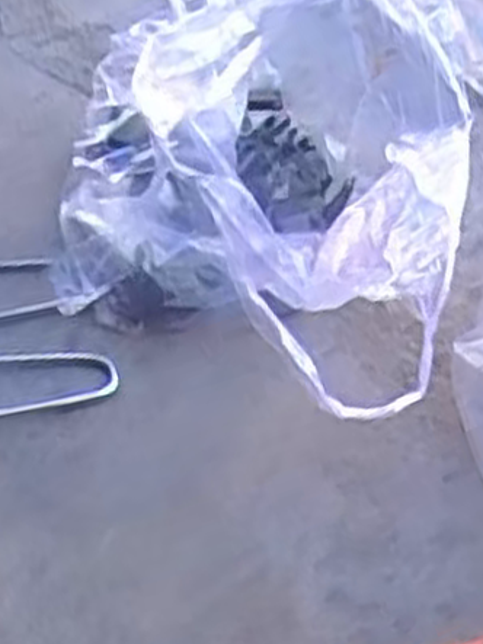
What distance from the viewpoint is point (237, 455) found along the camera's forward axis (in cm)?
61.5

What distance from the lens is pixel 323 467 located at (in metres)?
0.609

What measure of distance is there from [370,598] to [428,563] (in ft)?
0.129

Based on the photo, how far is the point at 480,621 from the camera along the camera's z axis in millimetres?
563

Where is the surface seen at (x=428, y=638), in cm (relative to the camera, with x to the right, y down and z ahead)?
(9.7, 16.4, 55.9)

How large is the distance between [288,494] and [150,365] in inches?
4.34

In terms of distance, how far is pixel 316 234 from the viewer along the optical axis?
640 mm

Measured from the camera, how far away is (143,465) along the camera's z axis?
602mm

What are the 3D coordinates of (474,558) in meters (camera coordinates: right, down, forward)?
(0.127, 0.128, 0.588)

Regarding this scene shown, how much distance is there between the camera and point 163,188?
64.0 cm

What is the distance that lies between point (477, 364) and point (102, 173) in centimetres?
24.3

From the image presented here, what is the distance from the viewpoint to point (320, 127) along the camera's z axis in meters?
0.721

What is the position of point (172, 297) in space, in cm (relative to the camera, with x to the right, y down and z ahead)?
(-3.8, -1.3, 63.9)

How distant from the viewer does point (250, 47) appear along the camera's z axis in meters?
0.658

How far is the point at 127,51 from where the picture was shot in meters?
0.722
